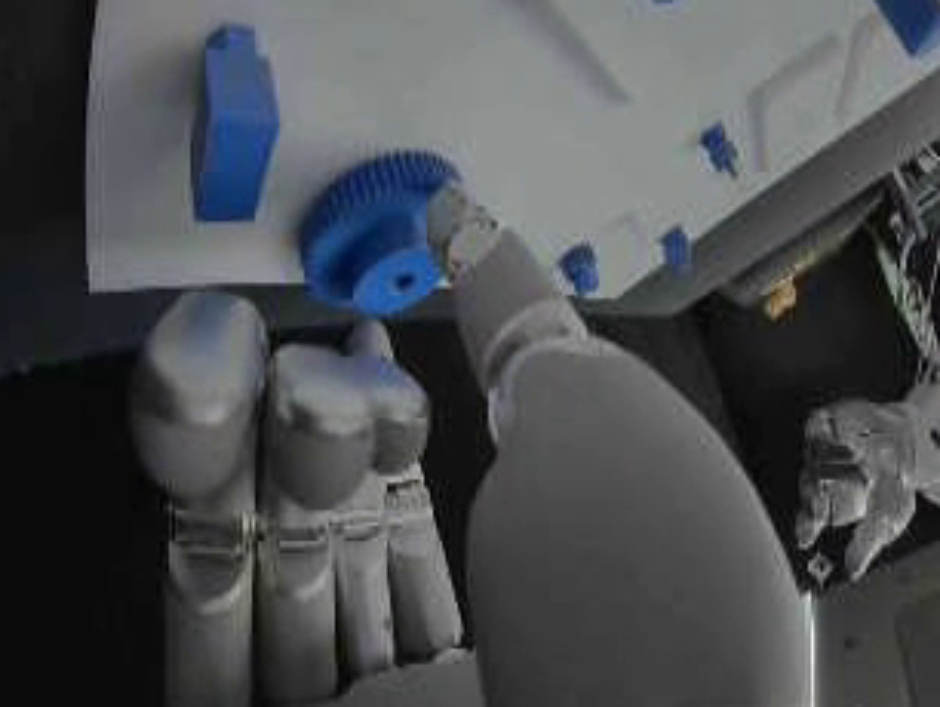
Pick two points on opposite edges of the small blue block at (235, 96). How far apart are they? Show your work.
Actual size ≈ 3.1 cm
Edges: (235, 26), (235, 222)
Size in the image = 222 - 26 = 196 px
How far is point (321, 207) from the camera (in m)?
0.11
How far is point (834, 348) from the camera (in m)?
2.01
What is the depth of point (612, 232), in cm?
23.0
